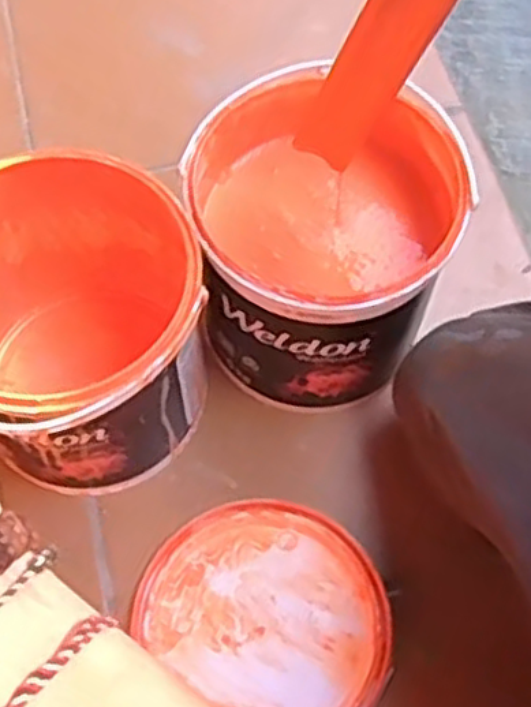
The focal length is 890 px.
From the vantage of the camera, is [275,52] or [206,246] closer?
[206,246]

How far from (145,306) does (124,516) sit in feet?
0.577

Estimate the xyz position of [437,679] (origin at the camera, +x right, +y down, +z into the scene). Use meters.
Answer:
(0.116, 0.220, 0.608)

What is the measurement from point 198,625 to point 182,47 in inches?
21.75

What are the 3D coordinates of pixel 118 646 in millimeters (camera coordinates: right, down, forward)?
(-40, 79, 242)

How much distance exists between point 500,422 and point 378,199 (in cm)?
19.9

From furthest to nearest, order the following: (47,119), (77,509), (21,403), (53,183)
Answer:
(47,119), (77,509), (53,183), (21,403)

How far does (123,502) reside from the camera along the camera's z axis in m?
0.664

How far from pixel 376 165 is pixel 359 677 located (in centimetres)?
35.6

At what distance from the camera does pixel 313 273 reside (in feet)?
1.993

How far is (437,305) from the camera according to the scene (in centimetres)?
74.6

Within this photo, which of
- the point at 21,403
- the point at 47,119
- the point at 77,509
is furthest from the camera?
the point at 47,119

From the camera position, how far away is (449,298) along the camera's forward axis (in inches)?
29.49

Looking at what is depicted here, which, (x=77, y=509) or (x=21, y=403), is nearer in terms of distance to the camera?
(x=21, y=403)

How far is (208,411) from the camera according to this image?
692 millimetres

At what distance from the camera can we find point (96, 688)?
226 millimetres

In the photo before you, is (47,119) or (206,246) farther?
(47,119)

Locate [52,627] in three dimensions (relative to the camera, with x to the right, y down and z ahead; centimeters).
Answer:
(-5.6, 7.1, 23.4)

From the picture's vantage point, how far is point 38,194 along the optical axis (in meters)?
0.604

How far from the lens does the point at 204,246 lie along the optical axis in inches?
21.84

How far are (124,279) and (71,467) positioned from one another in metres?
0.178

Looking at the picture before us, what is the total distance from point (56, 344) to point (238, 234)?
187mm

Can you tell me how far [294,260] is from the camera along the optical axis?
24.07 inches
